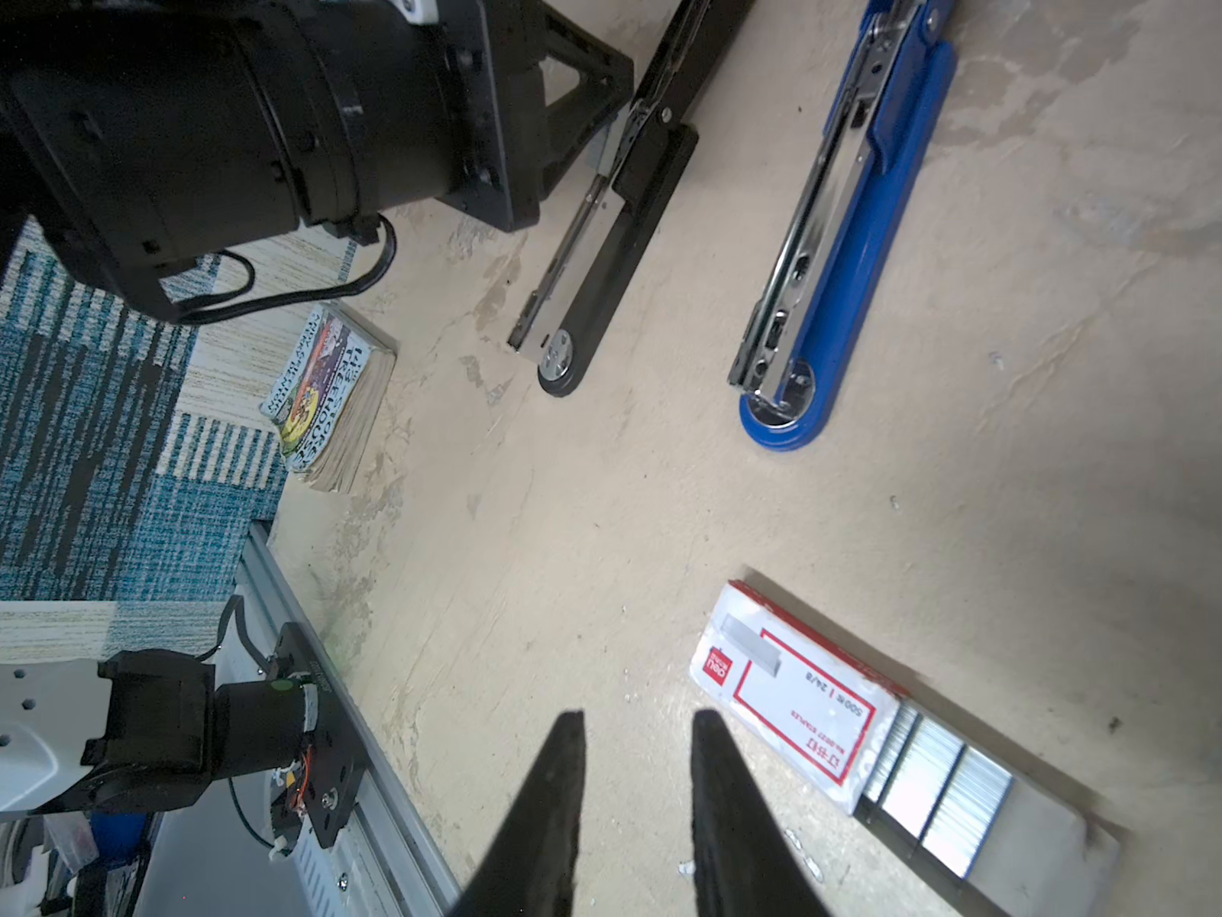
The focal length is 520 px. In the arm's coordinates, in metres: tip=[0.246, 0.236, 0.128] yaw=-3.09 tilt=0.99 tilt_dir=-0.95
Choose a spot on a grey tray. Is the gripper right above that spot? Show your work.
Grey tray: at (1055, 845)
Going straight down, the gripper lands at: (830, 693)
Error right in the image ≈ 0.052 m
Error up in the image ≈ -0.034 m
Image right, in the arm's axes = (cos(yaw), sin(yaw)) = (cos(-3.09), sin(-3.09)) = (-0.999, -0.052)
Image up, in the arm's axes = (-sin(yaw), cos(yaw)) = (0.052, -0.999)
Move = error right × image right + error up × image up = 0.052 × (-0.999, -0.052) + (-0.034) × (0.052, -0.999) = (-0.054, 0.031) m
Goal = tip + move = (0.246, 0.236) + (-0.054, 0.031) = (0.192, 0.267) m
Distance to move = √((-0.054)² + 0.031²) = 0.062 m
Lined up (within 0.02 m)? 0.062 ≥ 0.02, so no
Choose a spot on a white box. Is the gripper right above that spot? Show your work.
White box: at (793, 690)
Going straight down, the gripper lands at: (830, 693)
Error right in the image ≈ -0.013 m
Error up in the image ≈ 0.000 m
Image right, in the arm's axes = (cos(yaw), sin(yaw)) = (cos(-3.09), sin(-3.09)) = (-0.999, -0.052)
Image up, in the arm's axes = (-sin(yaw), cos(yaw)) = (0.052, -0.999)
Move = error right × image right + error up × image up = -0.013 × (-0.999, -0.052) + 0.000 × (0.052, -0.999) = (0.013, 0.001) m
Goal = tip + move = (0.246, 0.236) + (0.013, 0.001) = (0.259, 0.237) m
Distance to move = √(0.013² + 0.001²) = 0.013 m
Lined up (within 0.02 m)? 0.013 < 0.02, so yes
